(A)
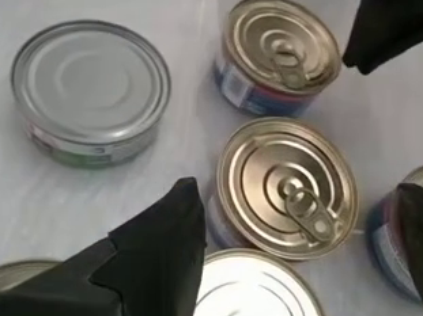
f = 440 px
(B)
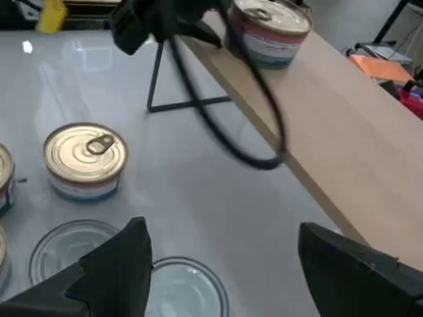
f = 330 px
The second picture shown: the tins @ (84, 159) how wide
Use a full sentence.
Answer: The width of the tins @ (84, 159) is 82 millimeters.
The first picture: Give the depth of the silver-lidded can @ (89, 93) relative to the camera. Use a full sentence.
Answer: The distance from the camera to the silver-lidded can @ (89, 93) is 246 millimeters.
